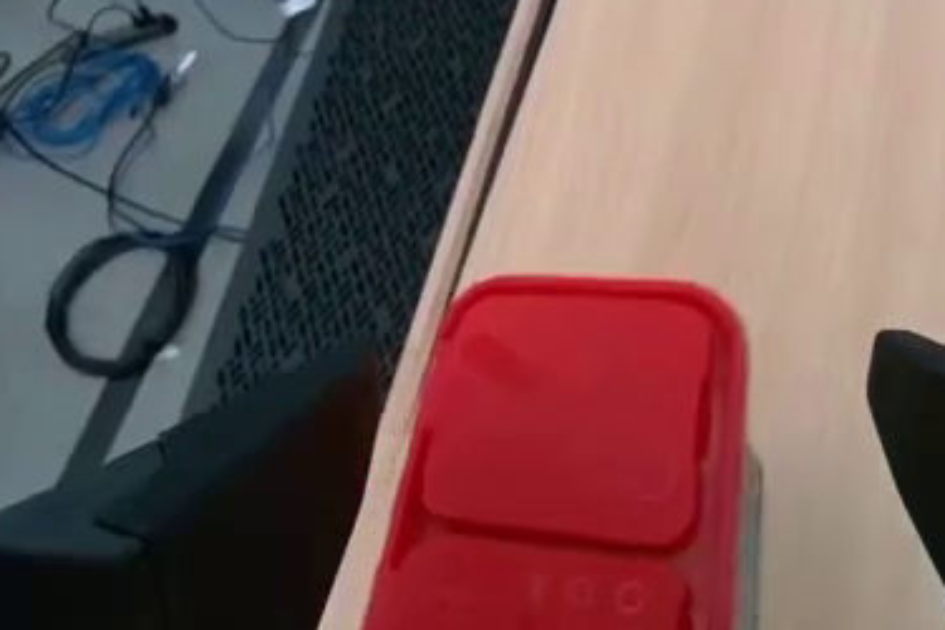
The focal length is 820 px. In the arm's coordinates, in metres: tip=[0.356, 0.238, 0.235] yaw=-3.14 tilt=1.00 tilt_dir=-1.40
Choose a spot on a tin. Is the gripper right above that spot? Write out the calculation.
Tin: pixel (570, 449)
Where the gripper would land: (643, 380)
Gap right in the picture ≈ -0.010 m
Gap up in the picture ≈ -0.009 m
Picture right, in the arm's axes = (cos(yaw), sin(yaw)) = (cos(-3.14), sin(-3.14)) = (-1.000, -0.002)
Picture up, in the arm's axes = (-sin(yaw), cos(yaw)) = (0.002, -1.000)
Move = gap right × picture right + gap up × picture up = -0.010 × (-1.000, -0.002) + (-0.009) × (0.002, -1.000) = (0.010, 0.009) m
Goal = tip + move = (0.356, 0.238) + (0.010, 0.009) = (0.366, 0.247) m
Length of the move = √(0.010² + 0.009²) = 0.013 m
Lined up (within 0.02 m)? 0.013 < 0.02, so yes
